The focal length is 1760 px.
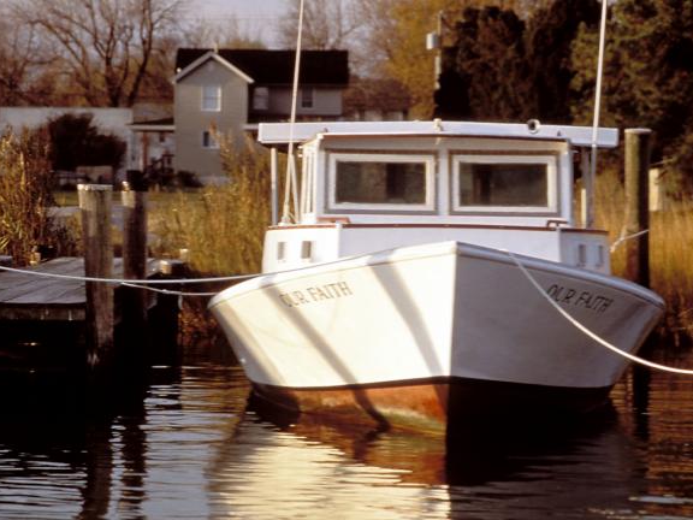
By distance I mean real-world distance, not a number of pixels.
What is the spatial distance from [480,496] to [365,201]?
14.2 feet

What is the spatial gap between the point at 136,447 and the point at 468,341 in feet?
9.85

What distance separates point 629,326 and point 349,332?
8.42 ft

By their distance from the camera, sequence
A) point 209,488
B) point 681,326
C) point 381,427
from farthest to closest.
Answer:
1. point 681,326
2. point 381,427
3. point 209,488

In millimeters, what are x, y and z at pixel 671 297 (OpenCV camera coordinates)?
(4339, 505, 23372)

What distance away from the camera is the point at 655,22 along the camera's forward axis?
35.1 m

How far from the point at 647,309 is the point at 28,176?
10.7 meters

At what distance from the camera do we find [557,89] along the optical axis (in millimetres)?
43829

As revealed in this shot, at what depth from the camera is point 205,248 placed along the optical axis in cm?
2507

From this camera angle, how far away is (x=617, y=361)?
16072 mm

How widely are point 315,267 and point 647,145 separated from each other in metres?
7.79

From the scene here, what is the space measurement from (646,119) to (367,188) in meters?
20.7

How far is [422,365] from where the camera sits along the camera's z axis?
14.3 m

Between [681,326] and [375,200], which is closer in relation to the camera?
[375,200]

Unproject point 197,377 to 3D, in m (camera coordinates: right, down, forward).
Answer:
(-1.71, 1.35, 20.26)

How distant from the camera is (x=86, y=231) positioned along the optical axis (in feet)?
54.7

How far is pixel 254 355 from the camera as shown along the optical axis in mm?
16609

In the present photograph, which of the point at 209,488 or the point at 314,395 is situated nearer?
the point at 209,488

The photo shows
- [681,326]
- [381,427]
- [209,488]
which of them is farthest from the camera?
[681,326]

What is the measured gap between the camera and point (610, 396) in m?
18.5

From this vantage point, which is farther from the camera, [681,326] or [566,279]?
[681,326]

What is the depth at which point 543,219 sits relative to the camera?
16.1m

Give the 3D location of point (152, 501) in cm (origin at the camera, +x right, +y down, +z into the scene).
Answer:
(-136, 169, 1231)
